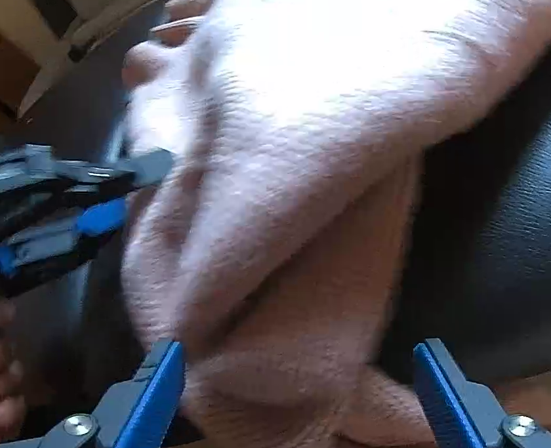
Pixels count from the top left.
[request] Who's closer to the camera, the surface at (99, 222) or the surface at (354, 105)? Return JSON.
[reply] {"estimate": "surface at (354, 105)"}
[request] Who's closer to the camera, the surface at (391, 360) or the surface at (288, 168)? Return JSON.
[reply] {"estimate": "surface at (288, 168)"}
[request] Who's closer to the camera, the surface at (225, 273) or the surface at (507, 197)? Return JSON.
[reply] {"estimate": "surface at (225, 273)"}
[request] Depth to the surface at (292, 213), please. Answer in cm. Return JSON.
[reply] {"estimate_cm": 10.9}
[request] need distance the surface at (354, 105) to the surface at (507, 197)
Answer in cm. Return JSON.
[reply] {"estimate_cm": 7.9}
